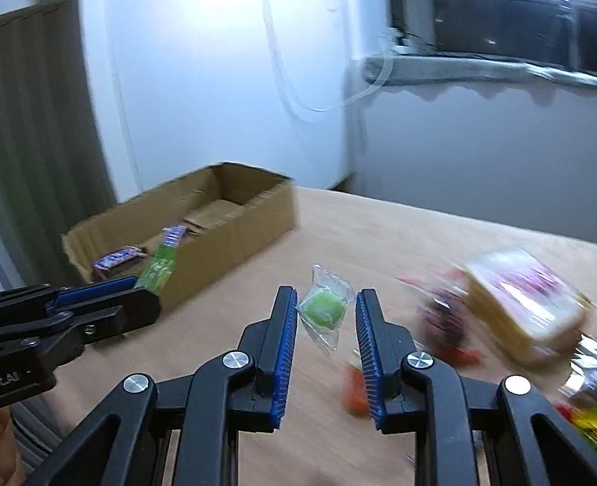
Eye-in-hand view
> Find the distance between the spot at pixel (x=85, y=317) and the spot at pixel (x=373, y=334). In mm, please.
Roughly 118 millimetres.
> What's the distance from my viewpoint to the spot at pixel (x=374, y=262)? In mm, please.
It's 332 millimetres away.
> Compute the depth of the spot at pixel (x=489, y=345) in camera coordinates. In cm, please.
21.7 centimetres or so.
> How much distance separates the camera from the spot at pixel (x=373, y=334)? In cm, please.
Approximately 9.6 centimetres.
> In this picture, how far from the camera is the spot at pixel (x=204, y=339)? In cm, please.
About 26.5 centimetres from the camera.
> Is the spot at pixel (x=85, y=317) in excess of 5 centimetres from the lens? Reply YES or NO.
YES
